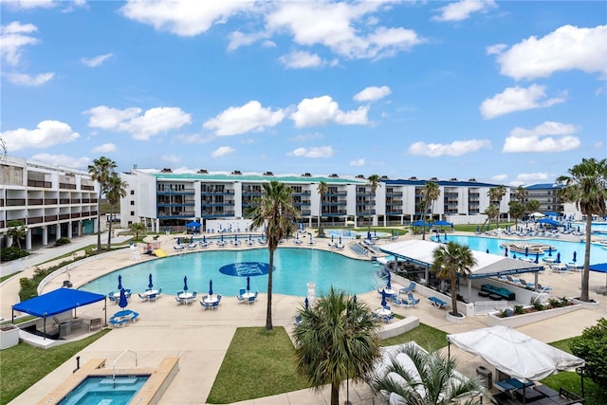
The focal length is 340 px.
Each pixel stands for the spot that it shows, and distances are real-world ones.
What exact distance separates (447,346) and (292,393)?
785 centimetres

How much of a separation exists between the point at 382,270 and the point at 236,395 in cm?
2212

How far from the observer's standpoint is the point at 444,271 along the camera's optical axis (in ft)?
63.6

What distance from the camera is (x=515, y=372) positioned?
10078mm

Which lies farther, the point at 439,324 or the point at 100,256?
the point at 100,256

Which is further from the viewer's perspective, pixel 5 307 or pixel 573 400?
pixel 5 307

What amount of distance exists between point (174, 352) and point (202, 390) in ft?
12.5

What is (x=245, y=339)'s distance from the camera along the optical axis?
54.6 feet

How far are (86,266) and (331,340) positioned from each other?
109ft

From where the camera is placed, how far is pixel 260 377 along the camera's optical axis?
13.0 metres

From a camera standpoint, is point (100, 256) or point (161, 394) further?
point (100, 256)

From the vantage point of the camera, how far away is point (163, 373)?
40.6 feet

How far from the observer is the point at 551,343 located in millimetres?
15875

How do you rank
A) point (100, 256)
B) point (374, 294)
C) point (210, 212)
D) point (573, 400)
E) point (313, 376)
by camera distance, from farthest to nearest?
point (210, 212) → point (100, 256) → point (374, 294) → point (573, 400) → point (313, 376)

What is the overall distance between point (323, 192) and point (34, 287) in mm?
46640

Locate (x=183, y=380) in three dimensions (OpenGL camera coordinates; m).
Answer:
(-4.50, -6.69, -12.70)

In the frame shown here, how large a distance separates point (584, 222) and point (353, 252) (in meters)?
70.1

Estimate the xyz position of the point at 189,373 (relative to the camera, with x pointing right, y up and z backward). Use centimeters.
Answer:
(-447, -668, -1324)

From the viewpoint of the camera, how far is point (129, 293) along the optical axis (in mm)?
23797

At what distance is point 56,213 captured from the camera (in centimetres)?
5003

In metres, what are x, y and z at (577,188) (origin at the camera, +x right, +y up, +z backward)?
(17.71, 0.92, -21.91)

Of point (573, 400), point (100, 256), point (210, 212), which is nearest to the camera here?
point (573, 400)

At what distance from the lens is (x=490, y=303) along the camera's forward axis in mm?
20219
